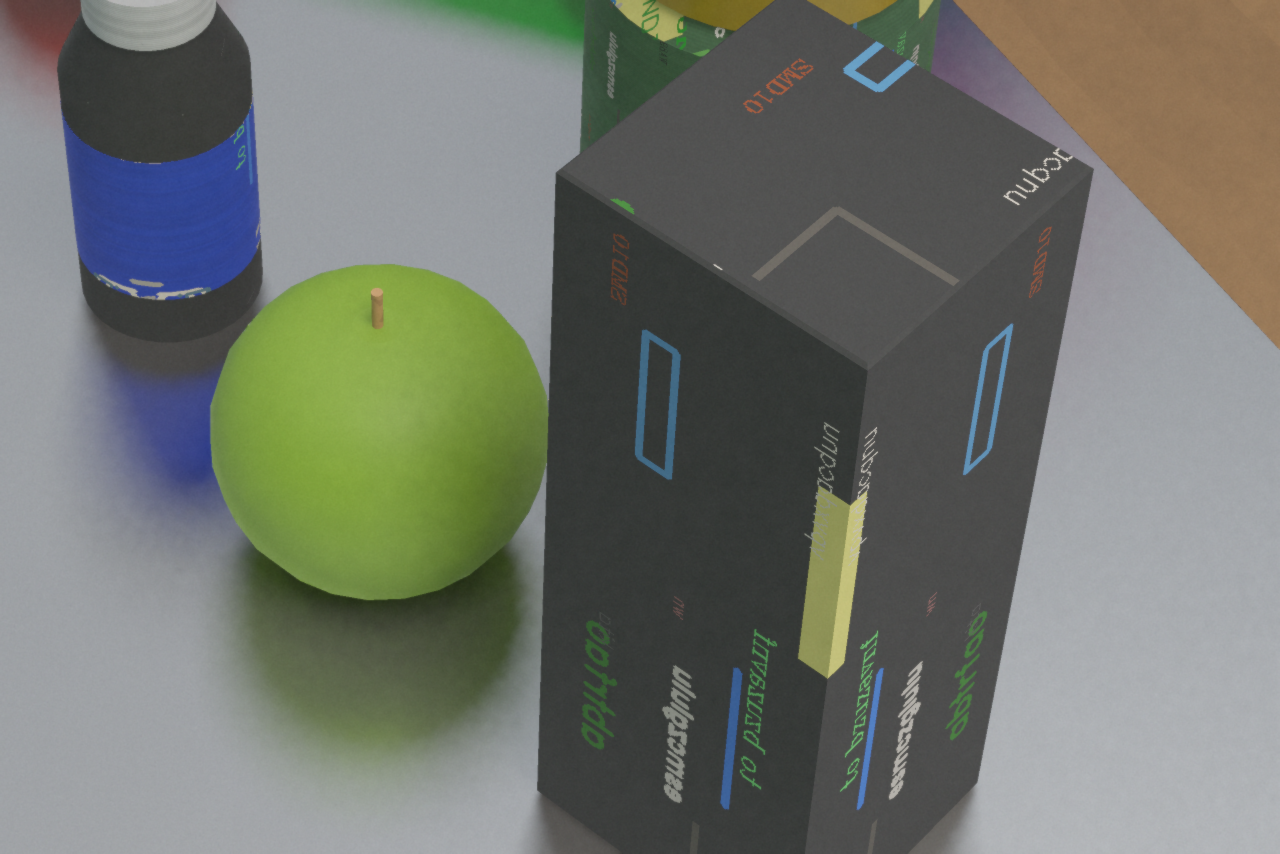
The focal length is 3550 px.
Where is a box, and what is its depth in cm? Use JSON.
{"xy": [792, 444], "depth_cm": 62.4}
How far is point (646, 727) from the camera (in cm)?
71.8
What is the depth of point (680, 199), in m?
0.621
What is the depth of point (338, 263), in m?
0.868
